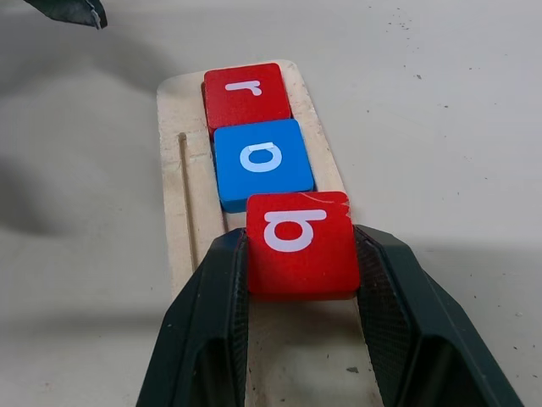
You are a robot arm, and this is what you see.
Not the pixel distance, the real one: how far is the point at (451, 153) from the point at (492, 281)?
Around 4.7 cm.
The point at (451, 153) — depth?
Around 12.2 cm.
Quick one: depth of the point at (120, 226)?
Around 11.2 cm.
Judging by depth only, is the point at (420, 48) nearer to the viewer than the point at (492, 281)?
No.
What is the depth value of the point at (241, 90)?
Around 12.4 cm.
